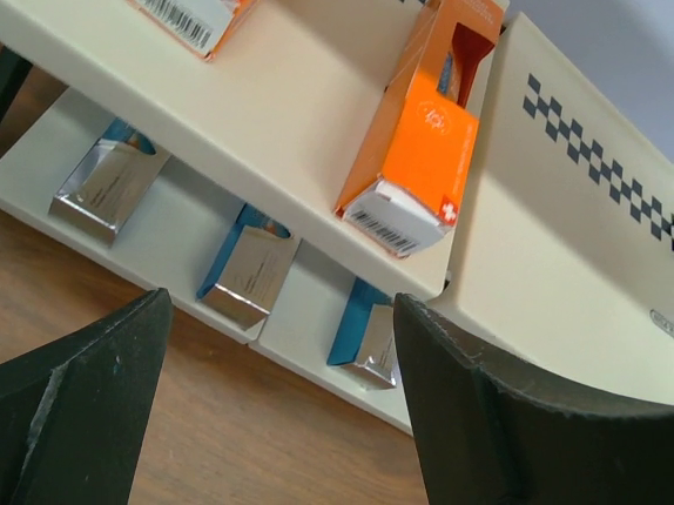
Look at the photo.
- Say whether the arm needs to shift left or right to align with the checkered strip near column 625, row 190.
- right
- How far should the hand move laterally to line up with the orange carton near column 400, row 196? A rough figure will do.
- right: 4 cm
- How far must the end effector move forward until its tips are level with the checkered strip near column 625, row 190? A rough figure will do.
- about 16 cm
